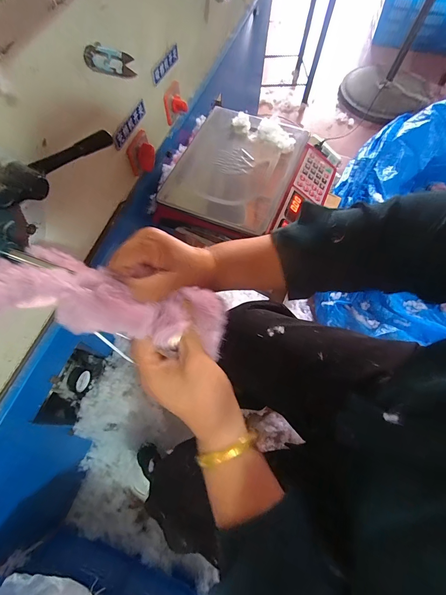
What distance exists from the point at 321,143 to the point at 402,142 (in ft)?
1.012

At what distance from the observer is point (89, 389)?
0.653m

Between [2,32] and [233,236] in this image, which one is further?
[233,236]

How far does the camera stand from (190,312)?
28.1 centimetres

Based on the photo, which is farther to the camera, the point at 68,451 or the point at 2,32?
the point at 68,451

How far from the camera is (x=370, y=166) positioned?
3.551 feet

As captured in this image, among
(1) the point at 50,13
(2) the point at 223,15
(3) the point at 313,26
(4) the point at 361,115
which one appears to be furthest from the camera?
(4) the point at 361,115

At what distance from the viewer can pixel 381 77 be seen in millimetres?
1523

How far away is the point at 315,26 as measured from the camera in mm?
1275

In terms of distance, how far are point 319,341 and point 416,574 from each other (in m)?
0.290

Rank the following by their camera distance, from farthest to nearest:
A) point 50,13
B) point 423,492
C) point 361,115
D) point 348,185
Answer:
point 361,115
point 348,185
point 50,13
point 423,492

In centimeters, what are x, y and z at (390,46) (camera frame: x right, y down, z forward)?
(90.9, -136.1, 162.2)

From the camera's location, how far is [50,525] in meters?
0.685

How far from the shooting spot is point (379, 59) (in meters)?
1.586

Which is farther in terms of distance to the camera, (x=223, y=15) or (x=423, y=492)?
(x=223, y=15)

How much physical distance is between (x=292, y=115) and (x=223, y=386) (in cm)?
165.7

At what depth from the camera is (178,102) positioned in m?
0.596

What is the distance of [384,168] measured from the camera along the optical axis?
3.539 feet

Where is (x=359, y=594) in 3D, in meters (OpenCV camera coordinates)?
(0.100, 0.217, 0.219)

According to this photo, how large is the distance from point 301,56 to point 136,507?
1.945 m

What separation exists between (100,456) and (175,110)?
31.58 inches

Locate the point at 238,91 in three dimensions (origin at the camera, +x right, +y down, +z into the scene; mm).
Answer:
(73, -942, 1373)
